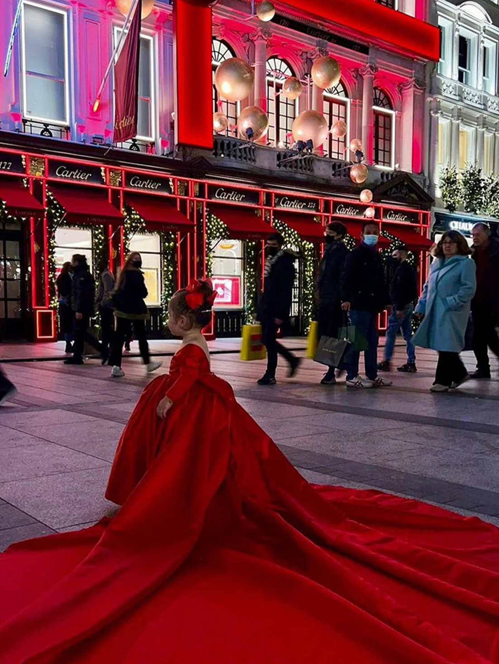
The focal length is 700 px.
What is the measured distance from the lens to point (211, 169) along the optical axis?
20011 millimetres

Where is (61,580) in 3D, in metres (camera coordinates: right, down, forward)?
(-0.66, 0.87, 2.43)

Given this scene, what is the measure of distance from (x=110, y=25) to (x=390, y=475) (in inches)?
695

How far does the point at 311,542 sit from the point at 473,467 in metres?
2.24

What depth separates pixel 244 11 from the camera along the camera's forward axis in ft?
68.8

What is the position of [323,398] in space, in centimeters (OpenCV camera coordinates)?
(82, 74, 771)

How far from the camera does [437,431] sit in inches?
226

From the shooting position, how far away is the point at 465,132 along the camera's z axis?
91.3 feet

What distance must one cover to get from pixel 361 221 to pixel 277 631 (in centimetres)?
2276

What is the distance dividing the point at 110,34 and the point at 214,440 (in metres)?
18.2

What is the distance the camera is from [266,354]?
9.32m

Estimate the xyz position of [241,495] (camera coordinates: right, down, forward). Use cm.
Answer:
(-4, 70, 296)

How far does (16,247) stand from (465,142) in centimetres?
1864

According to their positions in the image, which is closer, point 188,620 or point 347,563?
point 188,620

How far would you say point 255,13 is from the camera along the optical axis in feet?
66.2

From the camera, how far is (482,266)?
29.5 feet

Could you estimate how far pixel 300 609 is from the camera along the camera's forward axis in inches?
91.0

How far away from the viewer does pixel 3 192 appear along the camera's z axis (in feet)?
53.1

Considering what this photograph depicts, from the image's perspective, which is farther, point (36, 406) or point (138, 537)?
point (36, 406)

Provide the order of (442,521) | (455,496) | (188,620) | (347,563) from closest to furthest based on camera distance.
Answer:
(188,620) < (347,563) < (442,521) < (455,496)

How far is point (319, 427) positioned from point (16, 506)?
2910 millimetres

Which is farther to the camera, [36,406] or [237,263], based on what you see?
[237,263]

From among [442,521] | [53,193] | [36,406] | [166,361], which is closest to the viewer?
[442,521]
